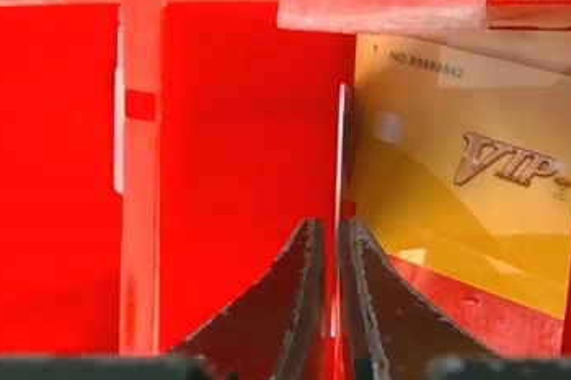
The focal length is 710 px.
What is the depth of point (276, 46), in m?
0.20
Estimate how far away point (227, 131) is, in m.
0.19
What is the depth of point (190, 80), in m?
0.18
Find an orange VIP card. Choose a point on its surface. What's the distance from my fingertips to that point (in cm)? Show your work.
Where the fingertips would meet: pixel (333, 233), depth ~ 14.9 cm
Orange VIP card: pixel (465, 181), depth ~ 20.0 cm
Ahead = object depth - fingertip depth = 20.0 - 14.9 = 5.1 cm
Right of the fingertips ~ 3.7 cm
Down from the fingertips ~ -0.9 cm
Distance = sqrt(ahead**2 + right**2 + down**2) = sqrt(5.1**2 + 3.7**2 + (-0.9)**2) = 6.4 cm
